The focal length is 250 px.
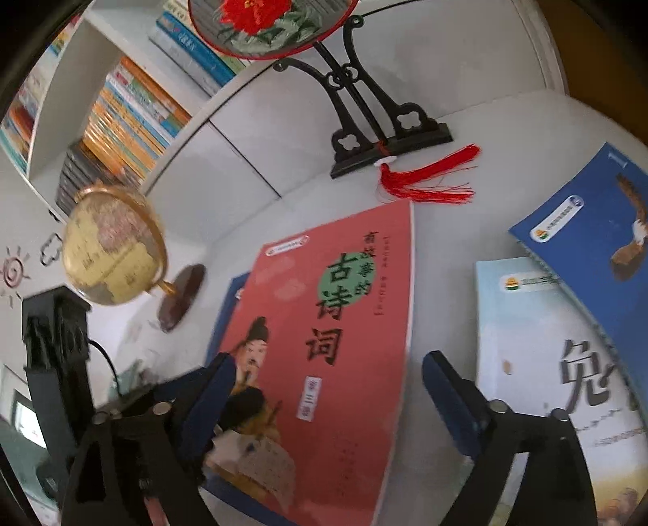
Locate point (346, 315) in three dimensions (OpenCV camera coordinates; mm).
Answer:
(12, 18, 155)

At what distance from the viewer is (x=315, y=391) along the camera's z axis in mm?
137

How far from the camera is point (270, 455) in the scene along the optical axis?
0.123m

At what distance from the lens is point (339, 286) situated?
0.173 metres

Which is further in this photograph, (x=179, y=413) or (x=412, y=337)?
(x=412, y=337)

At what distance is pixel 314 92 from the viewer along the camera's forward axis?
24.4 centimetres

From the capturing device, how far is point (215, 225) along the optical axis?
0.412 m

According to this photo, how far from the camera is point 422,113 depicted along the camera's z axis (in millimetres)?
207

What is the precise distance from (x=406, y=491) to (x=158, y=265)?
15.57 inches

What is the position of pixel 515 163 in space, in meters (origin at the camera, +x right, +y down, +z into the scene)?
(0.160, -0.104, 0.147)

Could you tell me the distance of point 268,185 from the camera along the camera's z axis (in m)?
0.358

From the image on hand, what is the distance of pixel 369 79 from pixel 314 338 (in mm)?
254

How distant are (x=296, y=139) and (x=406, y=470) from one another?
0.365 m

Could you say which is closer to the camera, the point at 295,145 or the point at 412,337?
the point at 412,337

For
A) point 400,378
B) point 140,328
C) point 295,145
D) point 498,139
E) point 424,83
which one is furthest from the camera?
point 140,328

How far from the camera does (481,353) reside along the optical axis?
99mm

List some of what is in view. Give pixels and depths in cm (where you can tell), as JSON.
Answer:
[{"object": "cream globe", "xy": [113, 251], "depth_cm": 23.3}, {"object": "spiral-bound blue book", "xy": [587, 226]}, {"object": "pale blue book", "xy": [526, 343], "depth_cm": 8.7}]

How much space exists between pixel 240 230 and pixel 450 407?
396 millimetres
